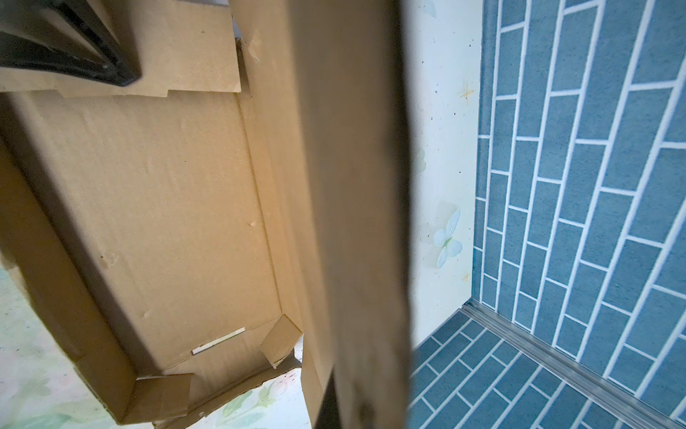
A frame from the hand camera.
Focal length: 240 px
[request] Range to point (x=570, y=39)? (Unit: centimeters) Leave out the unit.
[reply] 32.4
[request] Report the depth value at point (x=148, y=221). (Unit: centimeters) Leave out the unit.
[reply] 21.7
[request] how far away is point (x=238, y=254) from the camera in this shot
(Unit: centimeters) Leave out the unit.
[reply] 27.0
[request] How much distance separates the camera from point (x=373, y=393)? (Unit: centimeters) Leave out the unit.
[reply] 7.8
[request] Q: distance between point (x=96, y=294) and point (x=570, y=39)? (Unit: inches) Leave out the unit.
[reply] 23.8
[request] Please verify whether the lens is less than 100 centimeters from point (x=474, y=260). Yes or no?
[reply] Yes
